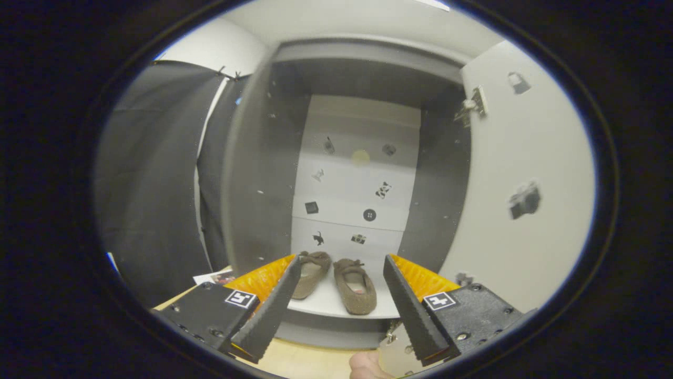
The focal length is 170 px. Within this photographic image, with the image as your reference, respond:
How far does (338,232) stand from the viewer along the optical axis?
0.48m

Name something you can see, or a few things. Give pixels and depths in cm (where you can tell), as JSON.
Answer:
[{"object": "white wall", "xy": [221, 45]}, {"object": "door", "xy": [526, 195]}, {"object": "pale wooden floor", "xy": [309, 360]}, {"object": "shoe cabinet", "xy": [263, 173], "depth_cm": 27.9}]

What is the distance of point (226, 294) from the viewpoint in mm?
60

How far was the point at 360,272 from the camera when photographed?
36.2 cm

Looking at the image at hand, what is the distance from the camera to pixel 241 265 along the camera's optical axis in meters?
0.23

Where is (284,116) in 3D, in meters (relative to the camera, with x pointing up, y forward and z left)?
(0.176, 0.302, 0.116)

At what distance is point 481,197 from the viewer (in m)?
0.17

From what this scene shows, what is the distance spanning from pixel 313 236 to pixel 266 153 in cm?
32.0

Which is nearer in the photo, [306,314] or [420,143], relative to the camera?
[306,314]

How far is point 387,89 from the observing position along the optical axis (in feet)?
1.12

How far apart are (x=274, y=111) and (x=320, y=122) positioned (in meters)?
0.21

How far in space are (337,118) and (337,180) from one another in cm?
21.0

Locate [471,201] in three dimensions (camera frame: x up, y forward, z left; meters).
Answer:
(-0.017, 0.194, -0.193)

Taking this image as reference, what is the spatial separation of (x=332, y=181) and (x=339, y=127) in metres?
0.18

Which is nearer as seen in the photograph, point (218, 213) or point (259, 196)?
point (259, 196)

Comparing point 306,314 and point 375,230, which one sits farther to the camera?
point 375,230

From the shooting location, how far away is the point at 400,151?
1.484 feet

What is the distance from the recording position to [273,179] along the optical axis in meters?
0.32
